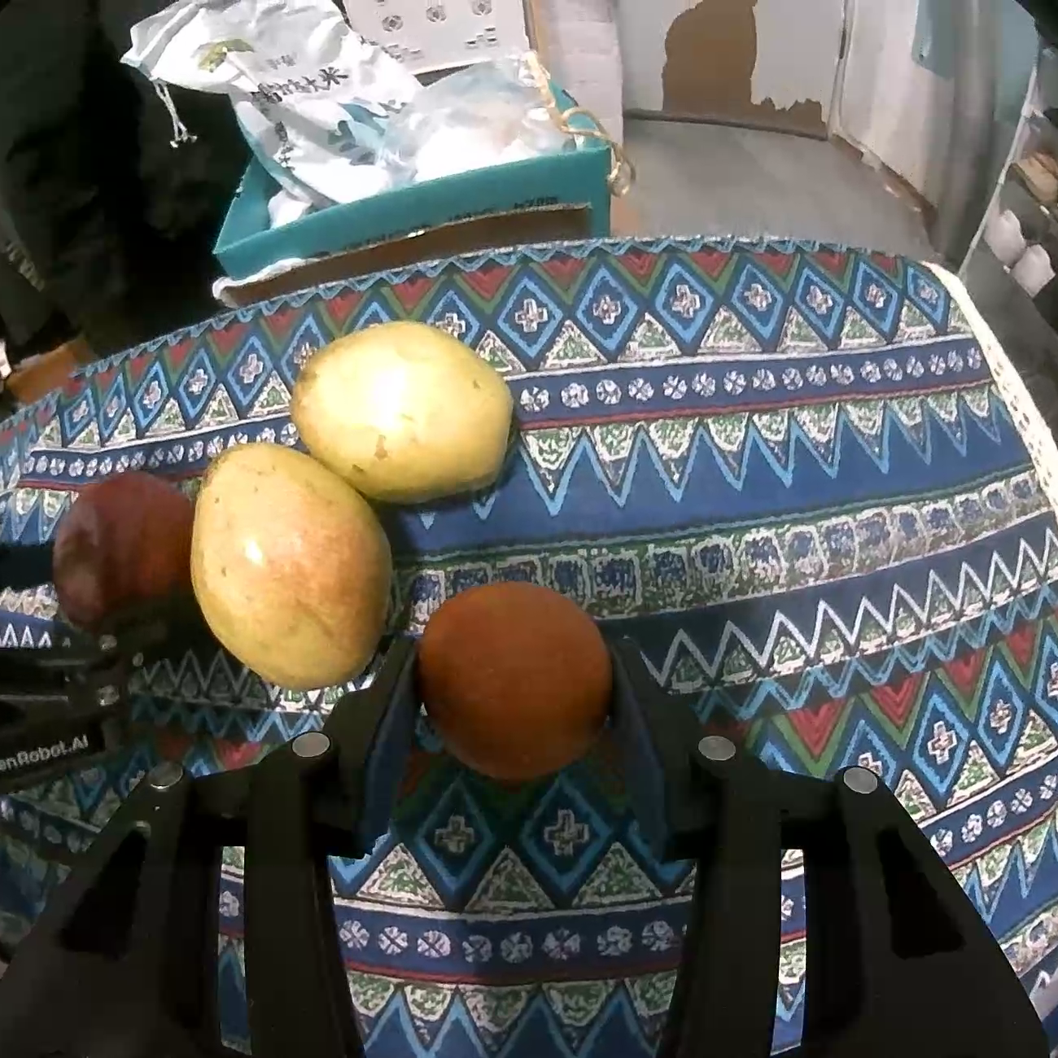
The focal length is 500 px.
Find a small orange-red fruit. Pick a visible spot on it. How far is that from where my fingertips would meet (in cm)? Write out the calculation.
Where the fingertips would meet: at (516, 664), depth ~ 12.9 cm
Small orange-red fruit: at (513, 680), depth ~ 9.4 cm
Forward = object depth - fingertip depth = 9.4 - 12.9 = -3.5 cm
Right of the fingertips ~ -0.1 cm
Down from the fingertips ~ -0.7 cm
Total distance = sqrt(forward**2 + right**2 + down**2) = sqrt((-3.5)**2 + (-0.1)**2 + (-0.7)**2) = 3.6 cm
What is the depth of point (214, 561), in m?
0.13
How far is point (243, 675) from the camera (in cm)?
17.4
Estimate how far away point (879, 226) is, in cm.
79.9
